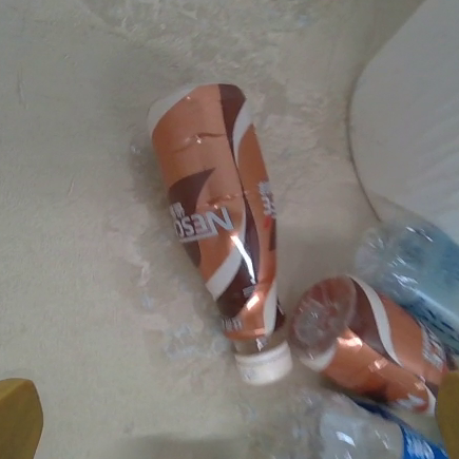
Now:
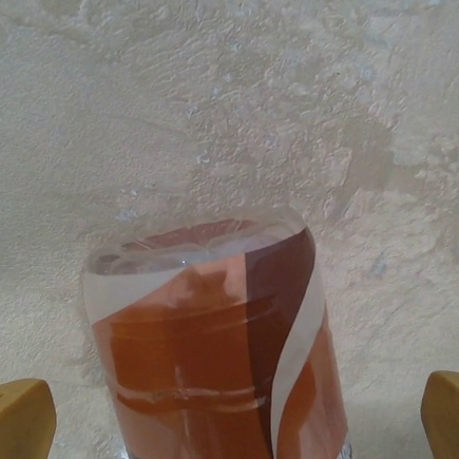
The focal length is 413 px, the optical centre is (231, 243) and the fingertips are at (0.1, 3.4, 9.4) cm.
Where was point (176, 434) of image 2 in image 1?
[194, 156]
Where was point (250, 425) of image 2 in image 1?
[225, 148]
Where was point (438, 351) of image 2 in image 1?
[326, 200]
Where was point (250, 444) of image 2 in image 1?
[225, 156]
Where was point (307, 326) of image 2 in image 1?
[245, 118]
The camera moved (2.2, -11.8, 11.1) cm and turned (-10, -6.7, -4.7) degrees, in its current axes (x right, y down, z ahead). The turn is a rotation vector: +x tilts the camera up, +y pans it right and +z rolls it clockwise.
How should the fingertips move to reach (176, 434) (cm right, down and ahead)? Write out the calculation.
In image 1: (194, 156)
Lens distortion: small
Corrected for the turn = (194, 156) rotated by (10, 6.7, 4.7) degrees = (252, 76)
Parallax in y = 76 − 434 = -358 px
Pixels from centre = 76 − 243 = -167 px
Depth = (focal length × move down − pixels from centre × move ahead) / parallax = (413 × (-11.8) − (-167) × 11.1) / (-358) = (-4873.4 − (-1853.7)) / (-358) = -3019.7 / (-358) = 8.4 cm
Right of the camera = (x − centre x) × depth / focal length = (176 − 231) × 8.4 / 413 = -1.1 cm
Down from the camera = (y − centre y) × depth / focal length = (434 − 243) × 8.4 / 413 = 3.9 cm
Offset = (right, down, depth) − fingertips = (-1.1, 3.9, 8.4) − (0.1, 3.4, 9.4) = (-1.2, 0.5, -1.0) cm
Between the fingers? yes
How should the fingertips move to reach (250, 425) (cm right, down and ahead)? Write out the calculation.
In image 1: (225, 148)
Lens distortion: small
Corrected for the turn = (225, 148) rotated by (10, 6.7, 4.7) degrees = (286, 69)
Parallax in y = 69 − 425 = -356 px
Pixels from centre = 69 − 243 = -174 px
Depth = (focal length × move down − pixels from centre × move ahead) / parallax = (413 × (-11.8) − (-174) × 11.1) / (-356) = (-4873.4 − (-1931.4)) / (-356) = -2942 / (-356) = 8.3 cm
Right of the camera = (x − centre x) × depth / focal length = (250 − 231) × 8.3 / 413 = 0.4 cm
Down from the camera = (y − centre y) × depth / focal length = (425 − 243) × 8.3 / 413 = 3.7 cm
Offset = (right, down, depth) − fingertips = (0.4, 3.7, 8.3) − (0.1, 3.4, 9.4) = (0.3, 0.3, -1.1) cm
Between the fingers? yes
